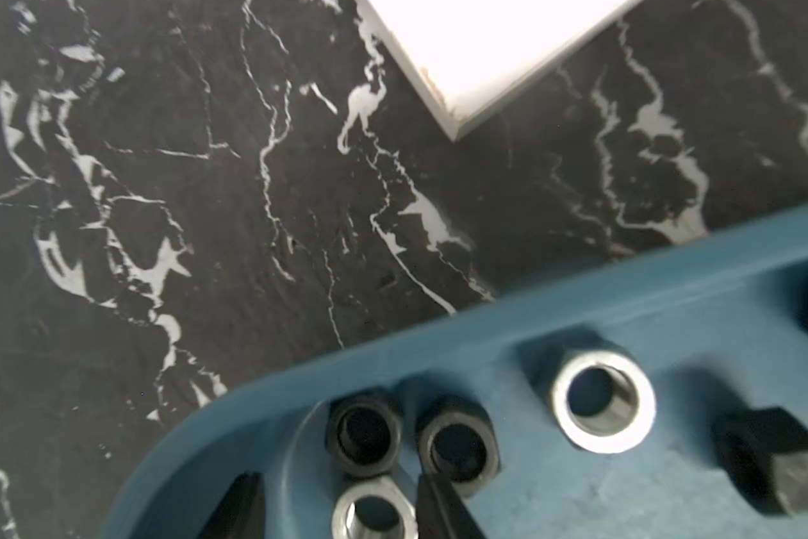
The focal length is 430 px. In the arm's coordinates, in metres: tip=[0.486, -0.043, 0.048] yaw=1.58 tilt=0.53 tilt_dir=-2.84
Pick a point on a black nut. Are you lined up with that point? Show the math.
Black nut: pixel (777, 464)
Going straight down, the gripper lands at: (360, 447)
Offset right in the picture ~ 0.093 m
Offset up in the picture ~ 0.005 m, ignoring height (the point only appears below the landing spot because of the viewpoint)
Picture right, in the arm's axes = (cos(yaw), sin(yaw)) = (cos(1.58), sin(1.58)) = (-0.009, 1.000)
Picture up, in the arm's axes = (-sin(yaw), cos(yaw)) = (-1.000, -0.009)
Move = offset right * picture right + offset up * picture up = 0.093 * (-0.009, 1.000) + 0.005 * (-1.000, -0.009) = (-0.006, 0.093) m
Goal = tip + move = (0.486, -0.043) + (-0.006, 0.093) = (0.480, 0.050) m
Distance to move = sqrt((-0.006)**2 + 0.093**2) = 0.093 m
Lined up (within 0.02 m)? 0.093 >= 0.02, so no
